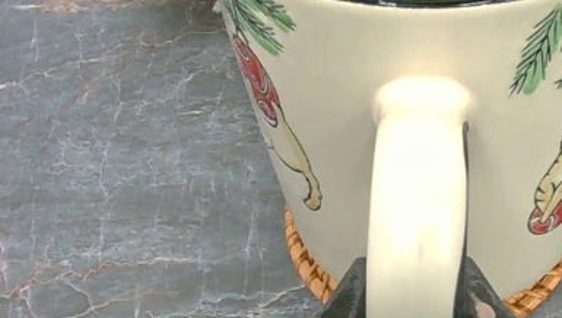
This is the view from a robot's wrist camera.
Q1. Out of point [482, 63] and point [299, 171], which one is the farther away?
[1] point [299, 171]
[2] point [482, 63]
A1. 1

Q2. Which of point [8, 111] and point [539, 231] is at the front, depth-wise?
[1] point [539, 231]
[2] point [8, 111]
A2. 1

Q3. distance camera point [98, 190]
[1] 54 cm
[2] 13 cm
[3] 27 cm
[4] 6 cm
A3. 3

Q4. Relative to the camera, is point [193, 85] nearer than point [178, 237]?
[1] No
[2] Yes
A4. 1

